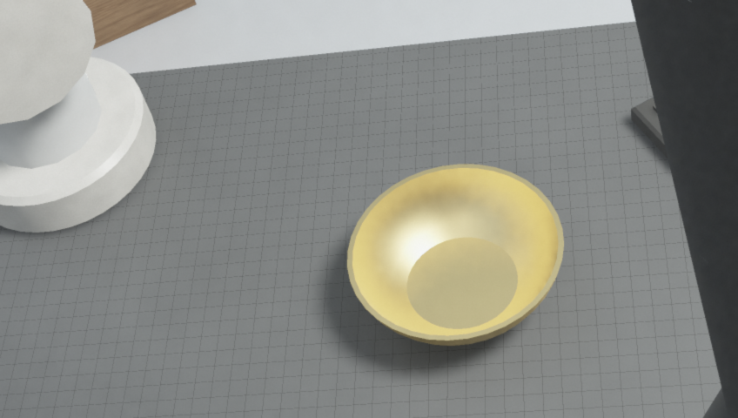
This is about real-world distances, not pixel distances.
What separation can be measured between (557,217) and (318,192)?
164 mm

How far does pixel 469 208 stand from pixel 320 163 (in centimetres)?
11.3

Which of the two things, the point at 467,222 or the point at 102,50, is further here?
the point at 102,50

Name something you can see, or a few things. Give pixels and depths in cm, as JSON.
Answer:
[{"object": "bowl", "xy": [455, 253], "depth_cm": 80.3}]

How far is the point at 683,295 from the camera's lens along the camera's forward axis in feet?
2.497

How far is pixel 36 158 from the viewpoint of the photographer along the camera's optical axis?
0.859m

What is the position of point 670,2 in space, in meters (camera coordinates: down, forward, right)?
(-0.053, 0.357, 0.078)

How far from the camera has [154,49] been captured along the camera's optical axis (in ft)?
6.309

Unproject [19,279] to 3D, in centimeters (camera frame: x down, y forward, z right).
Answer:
(4.4, 85.7, -21.6)

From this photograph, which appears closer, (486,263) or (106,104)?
(486,263)

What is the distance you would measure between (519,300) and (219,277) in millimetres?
183

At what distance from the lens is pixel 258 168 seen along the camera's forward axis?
0.878 m

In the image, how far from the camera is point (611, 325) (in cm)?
75.8

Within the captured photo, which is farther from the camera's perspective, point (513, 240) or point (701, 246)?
point (513, 240)

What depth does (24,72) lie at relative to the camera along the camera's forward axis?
78.9 cm

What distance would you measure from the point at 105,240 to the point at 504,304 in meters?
0.258

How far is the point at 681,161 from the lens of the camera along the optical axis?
40.9cm

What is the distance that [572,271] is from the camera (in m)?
0.785
